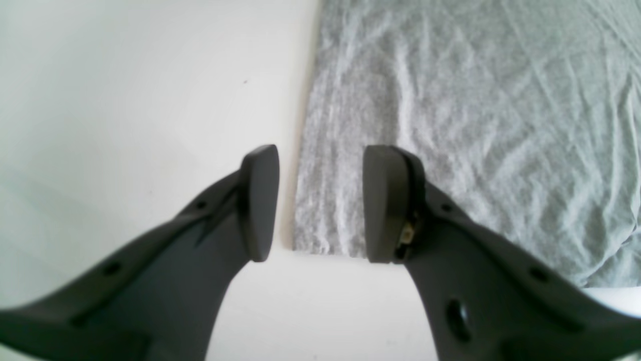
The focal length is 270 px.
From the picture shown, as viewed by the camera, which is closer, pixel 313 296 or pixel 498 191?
pixel 313 296

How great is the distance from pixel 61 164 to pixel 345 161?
17.9cm

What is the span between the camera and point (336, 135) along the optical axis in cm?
20.6

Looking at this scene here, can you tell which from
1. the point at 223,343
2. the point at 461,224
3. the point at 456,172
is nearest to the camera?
the point at 461,224

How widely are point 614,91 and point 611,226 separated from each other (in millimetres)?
156

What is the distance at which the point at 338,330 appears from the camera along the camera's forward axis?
0.176 metres

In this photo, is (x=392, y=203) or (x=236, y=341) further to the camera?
(x=236, y=341)

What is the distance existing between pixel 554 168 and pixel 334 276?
0.738 ft

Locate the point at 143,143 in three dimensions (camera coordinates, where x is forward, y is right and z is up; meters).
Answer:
(0.175, -0.117, 0.026)

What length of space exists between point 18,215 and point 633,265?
460 mm

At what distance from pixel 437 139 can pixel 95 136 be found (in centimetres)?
24.5

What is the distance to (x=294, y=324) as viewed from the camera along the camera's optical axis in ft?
0.563

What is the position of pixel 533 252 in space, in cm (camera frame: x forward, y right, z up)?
(22.1, 17.0, -5.7)

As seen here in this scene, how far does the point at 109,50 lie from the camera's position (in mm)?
180

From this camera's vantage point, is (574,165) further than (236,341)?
Yes

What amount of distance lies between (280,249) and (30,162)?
15.7 centimetres

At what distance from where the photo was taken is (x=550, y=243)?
225 mm

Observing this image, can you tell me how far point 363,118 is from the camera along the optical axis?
21.6 centimetres

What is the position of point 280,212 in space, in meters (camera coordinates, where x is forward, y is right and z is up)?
(0.185, -0.031, -0.020)

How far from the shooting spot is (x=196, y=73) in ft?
0.628

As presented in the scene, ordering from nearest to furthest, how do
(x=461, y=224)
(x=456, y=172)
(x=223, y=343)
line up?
(x=461, y=224)
(x=223, y=343)
(x=456, y=172)

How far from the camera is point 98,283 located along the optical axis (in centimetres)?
5.3

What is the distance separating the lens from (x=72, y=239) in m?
0.155
